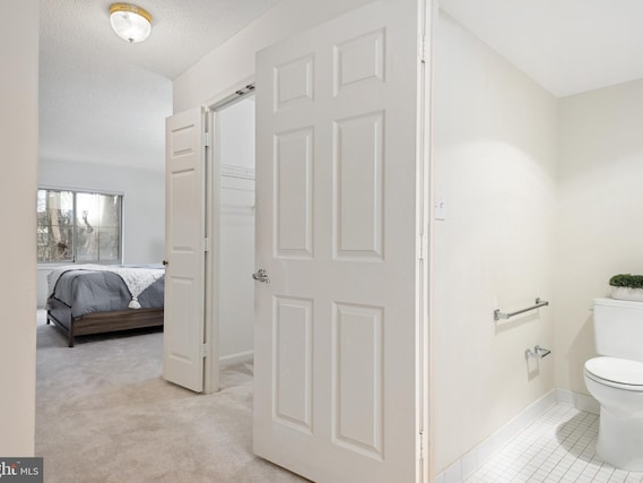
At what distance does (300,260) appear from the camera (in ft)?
5.82

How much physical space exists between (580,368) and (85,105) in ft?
15.7

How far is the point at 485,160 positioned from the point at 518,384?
1313 mm

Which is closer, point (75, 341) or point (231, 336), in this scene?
point (231, 336)

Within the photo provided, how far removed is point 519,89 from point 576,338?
5.54ft

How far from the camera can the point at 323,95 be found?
1.70 m

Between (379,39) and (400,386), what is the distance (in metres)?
1.31

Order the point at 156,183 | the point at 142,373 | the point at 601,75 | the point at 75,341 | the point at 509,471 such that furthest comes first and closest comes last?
the point at 156,183
the point at 75,341
the point at 142,373
the point at 601,75
the point at 509,471

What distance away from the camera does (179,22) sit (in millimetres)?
2427

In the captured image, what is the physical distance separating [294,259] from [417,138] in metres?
0.74

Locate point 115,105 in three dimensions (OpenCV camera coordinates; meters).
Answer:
(-2.01, -1.32, 3.94)

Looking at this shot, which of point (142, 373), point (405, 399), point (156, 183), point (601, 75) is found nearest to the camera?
point (405, 399)

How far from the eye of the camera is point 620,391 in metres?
1.91

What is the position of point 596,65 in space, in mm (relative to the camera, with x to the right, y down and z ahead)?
(1590, -1021, 2304)

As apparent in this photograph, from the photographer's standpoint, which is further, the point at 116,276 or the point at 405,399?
the point at 116,276

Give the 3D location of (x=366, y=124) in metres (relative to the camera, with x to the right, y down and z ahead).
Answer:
(0.18, -0.46, 1.57)

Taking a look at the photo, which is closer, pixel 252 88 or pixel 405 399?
pixel 405 399

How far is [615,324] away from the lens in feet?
7.73

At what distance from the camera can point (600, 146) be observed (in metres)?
2.60

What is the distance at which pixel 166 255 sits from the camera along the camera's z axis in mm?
3094

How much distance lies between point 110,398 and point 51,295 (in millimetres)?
2907

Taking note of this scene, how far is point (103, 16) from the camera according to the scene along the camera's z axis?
2388mm

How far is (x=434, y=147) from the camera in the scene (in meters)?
1.52
